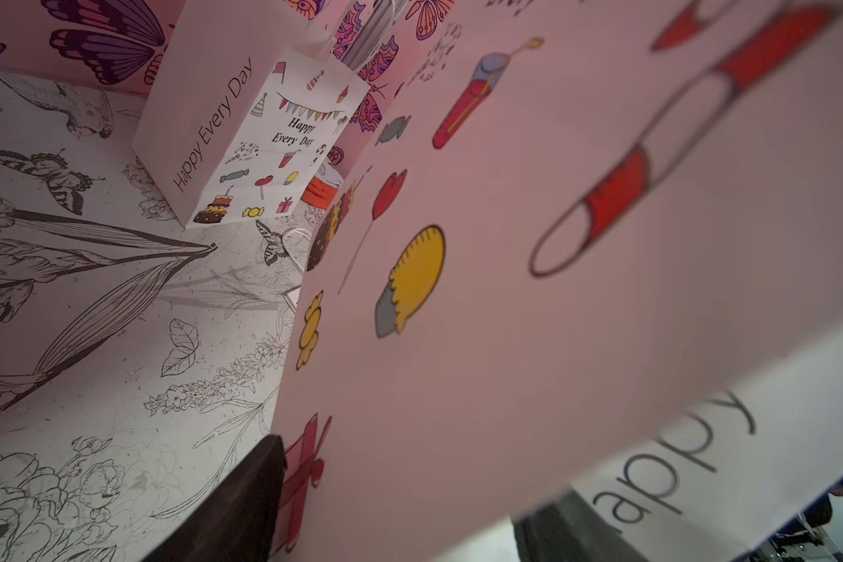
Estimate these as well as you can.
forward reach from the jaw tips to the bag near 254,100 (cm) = 32.3
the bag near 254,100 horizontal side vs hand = left
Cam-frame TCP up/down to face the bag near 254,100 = up
